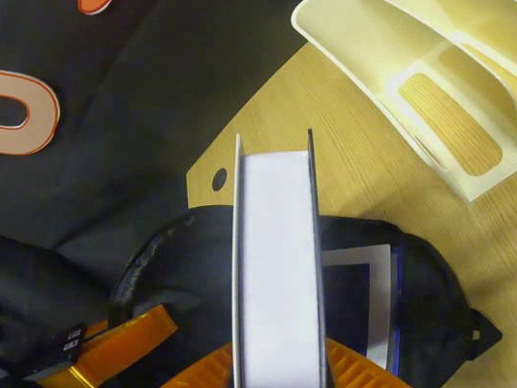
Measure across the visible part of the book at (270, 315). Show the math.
Real span ~ 3.6 cm
Edge pixels: (232, 317), (323, 314)
Span in the image = sqrt((323 - 232)**2 + (317 - 314)**2) = 91 px
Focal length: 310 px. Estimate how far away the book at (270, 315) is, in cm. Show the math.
Distance from the camera = focal length * real span / span in the image = 310 * 3.6 / 91 = 12.3 cm
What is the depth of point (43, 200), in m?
0.666
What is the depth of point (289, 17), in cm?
44.8
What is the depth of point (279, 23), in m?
0.458
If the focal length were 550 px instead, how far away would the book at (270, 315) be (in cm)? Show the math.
Distance from the camera = focal length * real span / span in the image = 550 * 3.6 / 91 = 21.8 cm
